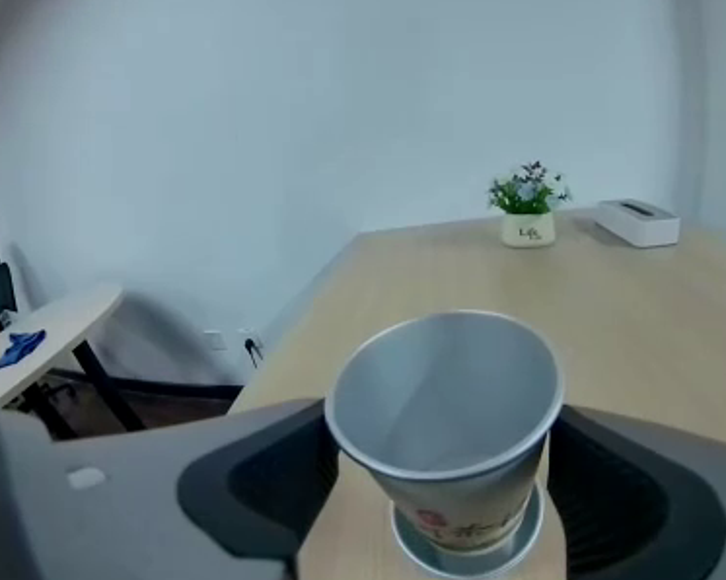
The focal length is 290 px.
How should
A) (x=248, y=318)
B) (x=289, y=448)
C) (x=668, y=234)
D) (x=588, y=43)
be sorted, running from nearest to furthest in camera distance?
(x=289, y=448) → (x=668, y=234) → (x=588, y=43) → (x=248, y=318)

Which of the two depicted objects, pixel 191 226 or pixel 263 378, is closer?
pixel 263 378

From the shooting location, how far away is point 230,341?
1308 millimetres

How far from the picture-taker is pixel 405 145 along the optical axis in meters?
0.78

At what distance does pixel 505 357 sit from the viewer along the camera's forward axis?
9.3 cm

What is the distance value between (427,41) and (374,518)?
0.97 m

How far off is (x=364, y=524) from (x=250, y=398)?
222mm

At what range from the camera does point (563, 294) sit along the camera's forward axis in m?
0.39

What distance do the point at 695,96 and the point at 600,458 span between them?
49.83 inches

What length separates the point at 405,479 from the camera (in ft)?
0.21

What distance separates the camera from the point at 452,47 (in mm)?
627

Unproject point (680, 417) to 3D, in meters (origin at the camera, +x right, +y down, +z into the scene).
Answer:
(0.281, 0.132, 0.163)

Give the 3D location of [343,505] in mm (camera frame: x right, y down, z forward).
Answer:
(-24, 178, 224)

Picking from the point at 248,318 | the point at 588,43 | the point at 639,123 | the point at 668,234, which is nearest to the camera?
the point at 668,234

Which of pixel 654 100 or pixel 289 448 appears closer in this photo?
pixel 289 448

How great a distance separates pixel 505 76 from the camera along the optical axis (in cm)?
62.6

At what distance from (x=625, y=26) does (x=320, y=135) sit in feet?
3.32

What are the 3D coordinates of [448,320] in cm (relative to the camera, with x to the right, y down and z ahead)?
(2.9, 1.1, 9.8)

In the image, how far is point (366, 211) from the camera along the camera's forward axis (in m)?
0.90

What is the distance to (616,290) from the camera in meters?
0.35

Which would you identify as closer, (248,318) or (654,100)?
(654,100)

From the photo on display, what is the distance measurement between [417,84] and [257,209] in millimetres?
644

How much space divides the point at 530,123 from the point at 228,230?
3.475 feet
